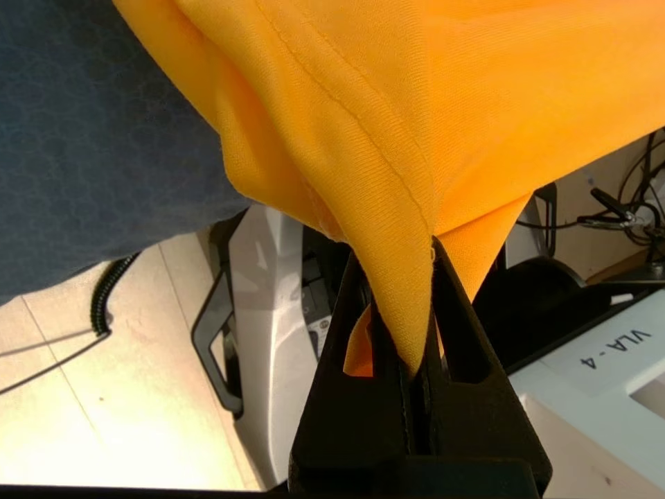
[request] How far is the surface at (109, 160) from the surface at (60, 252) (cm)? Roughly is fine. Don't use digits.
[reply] five centimetres
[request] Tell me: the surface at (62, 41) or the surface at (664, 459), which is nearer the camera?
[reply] the surface at (62, 41)
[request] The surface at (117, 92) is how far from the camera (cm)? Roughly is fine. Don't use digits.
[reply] thirteen centimetres
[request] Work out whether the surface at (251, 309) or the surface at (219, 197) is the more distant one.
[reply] the surface at (251, 309)
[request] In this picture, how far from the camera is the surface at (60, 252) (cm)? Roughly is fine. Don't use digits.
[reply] seventeen centimetres
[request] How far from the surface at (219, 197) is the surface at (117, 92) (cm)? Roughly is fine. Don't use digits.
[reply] six centimetres
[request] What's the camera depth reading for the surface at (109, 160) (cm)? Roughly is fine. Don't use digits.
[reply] fifteen centimetres
